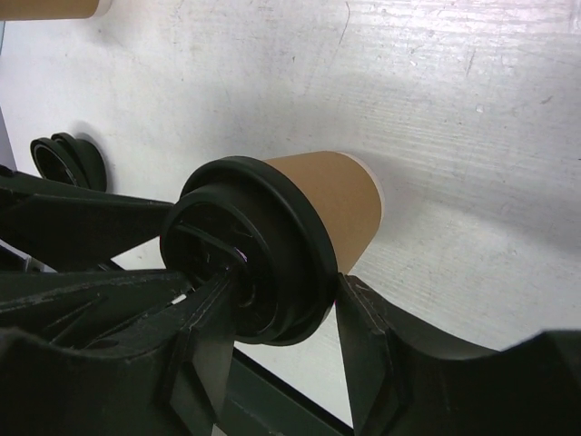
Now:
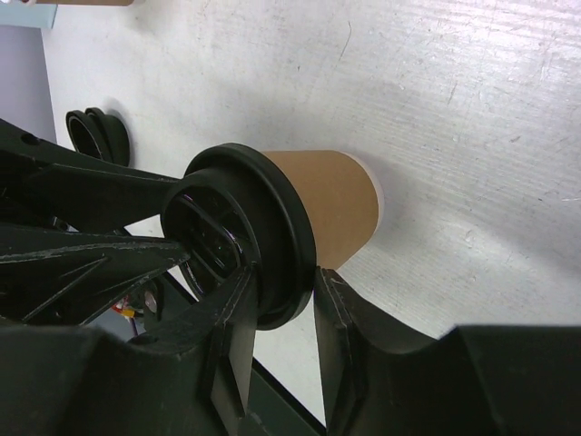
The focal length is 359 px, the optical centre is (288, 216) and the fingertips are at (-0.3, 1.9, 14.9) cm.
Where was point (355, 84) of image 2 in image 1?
[360, 67]
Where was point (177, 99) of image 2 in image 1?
[156, 111]
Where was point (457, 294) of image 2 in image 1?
[497, 272]
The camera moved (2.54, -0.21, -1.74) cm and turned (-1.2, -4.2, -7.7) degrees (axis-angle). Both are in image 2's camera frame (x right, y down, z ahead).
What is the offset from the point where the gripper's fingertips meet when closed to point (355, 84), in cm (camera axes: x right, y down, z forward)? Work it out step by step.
Match in image 1: (360, 67)
Lens distortion: small
Without the rotation = (360, 67) rotated by (1.2, 4.2, 7.7) degrees = (409, 68)
Disparity in x = 409 − 355 = 54 px
Pixels from centre = 409 − 288 = 121 px
Depth = (focal length × move right − pixels from centre × move ahead) / disparity = (359 × 2.54 − 121 × (-1.74)) / 54 = (911.86 − (-210.54)) / 54 = 1122.4 / 54 = 20.8 cm
Right of the camera = (x − centre x) × depth / focal length = (355 − 288) × 20.8 / 359 = 3.9 cm
Down from the camera = (y − centre y) × depth / focal length = (84 − 216) × 20.8 / 359 = -7.6 cm
From the fingertips = (right, down, depth) − fingertips = (3.9, -7.6, 20.8) − (-0.3, 1.9, 14.9) = (4.2, -9.5, 5.9) cm
Between the fingers? no
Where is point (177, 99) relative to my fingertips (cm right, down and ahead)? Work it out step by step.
Match in image 1: (156, 111)
Lens distortion: small
Without the rotation = (156, 111) rotated by (1.2, 4.2, 7.7) degrees = (200, 90)
Disparity in x = 200 − 177 = 23 px
Pixels from centre = 200 − 288 = -88 px
Depth = (focal length × move right − pixels from centre × move ahead) / disparity = (359 × 2.54 − (-88) × (-1.74)) / 23 = (911.86 − 153.12) / 23 = 758.74 / 23 = 33.0 cm
Right of the camera ≈ -10.3 cm
Down from the camera ≈ -10.9 cm
From the fingertips = (right, down, depth) − fingertips = (-10.3, -10.9, 33.0) − (-0.3, 1.9, 14.9) = (-10.0, -12.8, 18.1) cm
Between the fingers? no
